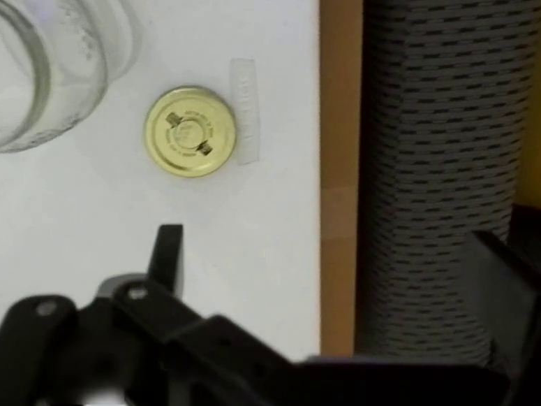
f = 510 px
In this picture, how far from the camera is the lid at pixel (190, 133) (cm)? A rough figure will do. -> 36 cm.
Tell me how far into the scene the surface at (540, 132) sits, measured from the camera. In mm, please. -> 532 mm.
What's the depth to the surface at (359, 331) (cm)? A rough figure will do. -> 55 cm.
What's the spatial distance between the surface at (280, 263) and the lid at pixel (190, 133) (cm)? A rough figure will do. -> 13 cm.
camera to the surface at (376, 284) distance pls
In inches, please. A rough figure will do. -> 21 in.
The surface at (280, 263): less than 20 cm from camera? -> No.
